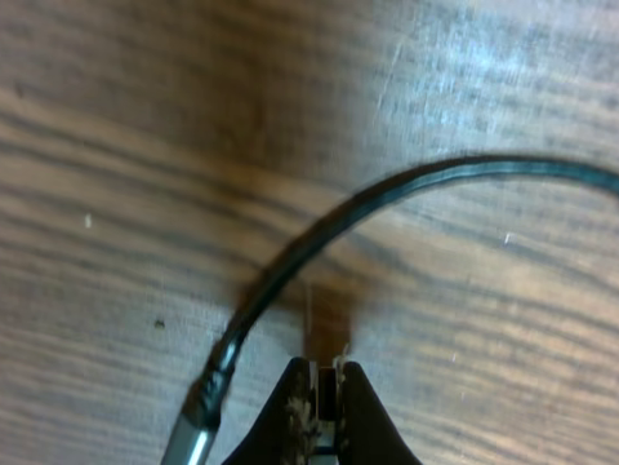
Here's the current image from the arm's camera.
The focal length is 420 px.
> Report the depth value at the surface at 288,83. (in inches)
Depth: 3.3in.
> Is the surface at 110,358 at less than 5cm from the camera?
no
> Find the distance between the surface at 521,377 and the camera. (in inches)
Around 4.2in.
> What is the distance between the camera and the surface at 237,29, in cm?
Close to 8.1cm.
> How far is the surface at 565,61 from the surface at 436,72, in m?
Around 0.026m.
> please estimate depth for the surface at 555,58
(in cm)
Estimated at 8.0cm.
